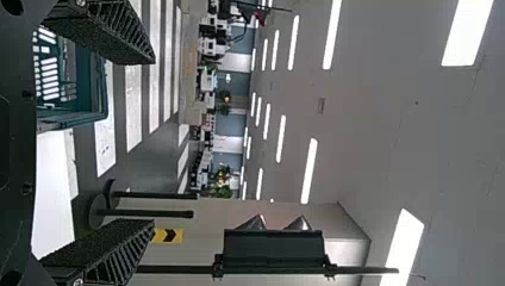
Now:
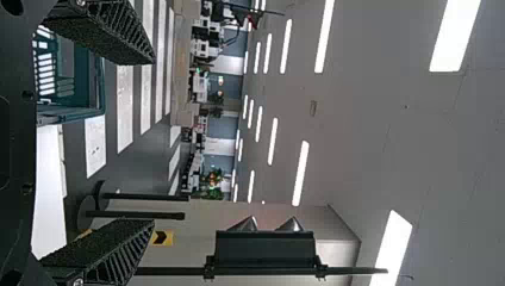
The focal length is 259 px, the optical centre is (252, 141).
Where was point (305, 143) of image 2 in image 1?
[313, 141]
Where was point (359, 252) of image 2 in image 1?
[369, 251]
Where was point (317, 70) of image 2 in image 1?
[325, 67]
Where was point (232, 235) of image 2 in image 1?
[240, 234]
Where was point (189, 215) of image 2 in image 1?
[198, 213]
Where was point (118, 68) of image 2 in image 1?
[126, 68]
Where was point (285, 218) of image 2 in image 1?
[293, 217]
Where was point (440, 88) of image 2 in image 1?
[452, 84]
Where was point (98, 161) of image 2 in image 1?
[108, 160]
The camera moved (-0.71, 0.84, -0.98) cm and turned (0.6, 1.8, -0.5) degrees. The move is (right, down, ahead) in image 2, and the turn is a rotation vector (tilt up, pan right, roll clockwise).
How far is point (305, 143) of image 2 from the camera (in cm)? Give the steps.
In image 1: (313, 141)
Lens distortion: small
Without the rotation = (313, 141) rotated by (-0.6, -1.8, 0.5) degrees = (304, 144)
Parallax in x = 304 - 305 = -1 px, too small to triangulate
Estimated depth ≈ 447.6 cm
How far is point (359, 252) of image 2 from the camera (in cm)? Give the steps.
In image 1: (369, 251)
Lens distortion: small
Without the rotation = (369, 251) rotated by (-0.6, -1.8, 0.5) degrees = (359, 254)
Parallax in y = 254 - 252 = 2 px, too small to triangulate
Estimated depth ≈ 270.3 cm
